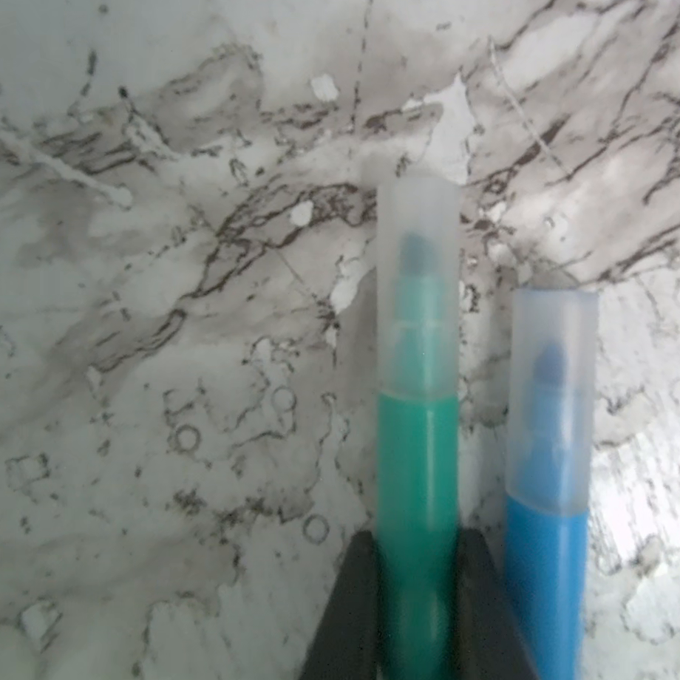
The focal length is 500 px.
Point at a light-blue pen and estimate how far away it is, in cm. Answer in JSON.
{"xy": [535, 396], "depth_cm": 8.3}
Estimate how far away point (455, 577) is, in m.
0.082
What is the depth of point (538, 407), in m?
0.083
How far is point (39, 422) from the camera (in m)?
0.093
